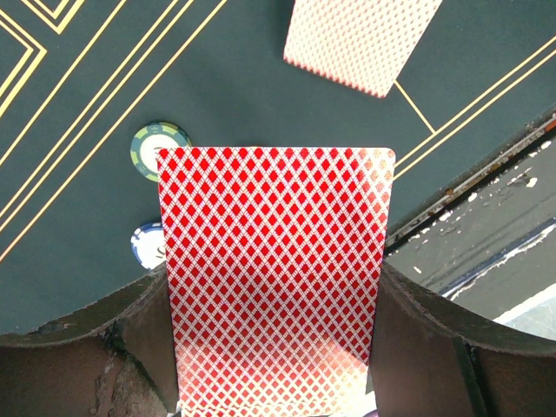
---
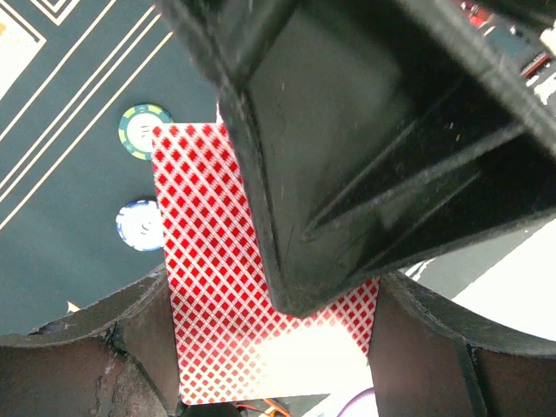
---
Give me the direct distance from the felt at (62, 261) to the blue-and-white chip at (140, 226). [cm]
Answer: The real-world distance between the felt at (62, 261) and the blue-and-white chip at (140, 226) is approximately 8.0 centimeters.
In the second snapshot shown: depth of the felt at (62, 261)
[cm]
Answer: In camera coordinates, the felt at (62, 261) has a depth of 31.1 centimeters.
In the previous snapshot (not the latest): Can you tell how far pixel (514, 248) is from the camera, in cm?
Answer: Judging by eye, pixel (514, 248) is 29.2 centimeters from the camera.
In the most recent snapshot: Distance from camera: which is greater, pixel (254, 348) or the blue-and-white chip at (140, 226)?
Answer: Of pixel (254, 348) and the blue-and-white chip at (140, 226), the more remote from the camera is the blue-and-white chip at (140, 226).
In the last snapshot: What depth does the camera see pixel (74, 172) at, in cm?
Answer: Judging by eye, pixel (74, 172) is 28.9 centimeters from the camera.
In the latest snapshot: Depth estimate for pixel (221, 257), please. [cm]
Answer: Pixel (221, 257) appears at a camera distance of 10.5 centimeters.
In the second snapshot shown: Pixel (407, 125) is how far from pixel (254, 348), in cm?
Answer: Pixel (407, 125) lies at a distance from pixel (254, 348) of about 8.4 centimeters.
